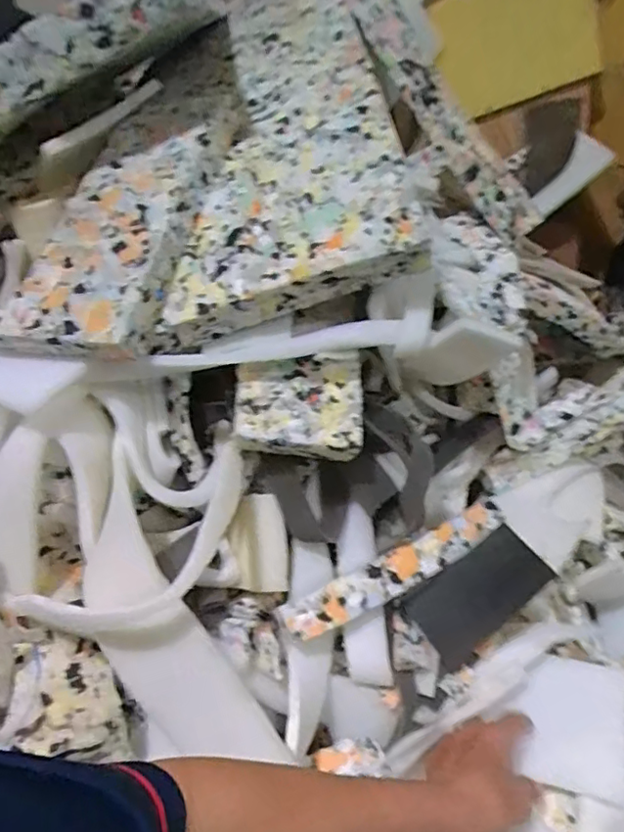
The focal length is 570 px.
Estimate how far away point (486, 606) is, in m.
0.543
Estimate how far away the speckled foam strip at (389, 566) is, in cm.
54.2
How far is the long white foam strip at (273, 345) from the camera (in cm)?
50.3
